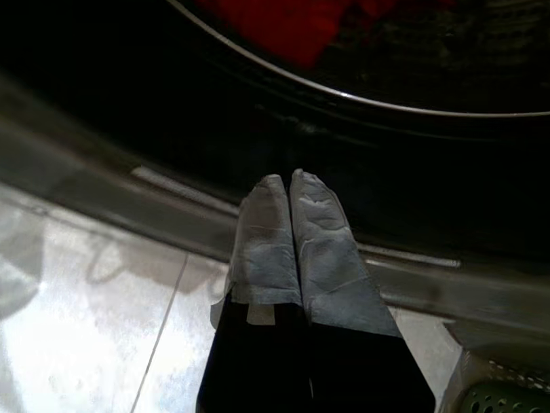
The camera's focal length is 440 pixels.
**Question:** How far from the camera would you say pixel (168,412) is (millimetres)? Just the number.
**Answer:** 620

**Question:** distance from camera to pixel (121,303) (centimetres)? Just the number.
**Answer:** 63.0

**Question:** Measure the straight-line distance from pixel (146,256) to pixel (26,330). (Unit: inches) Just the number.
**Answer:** 7.5

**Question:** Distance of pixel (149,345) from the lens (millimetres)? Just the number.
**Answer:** 631

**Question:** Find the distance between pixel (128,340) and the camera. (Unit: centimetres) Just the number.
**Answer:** 62.5

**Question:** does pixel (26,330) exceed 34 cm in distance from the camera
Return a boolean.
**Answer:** true

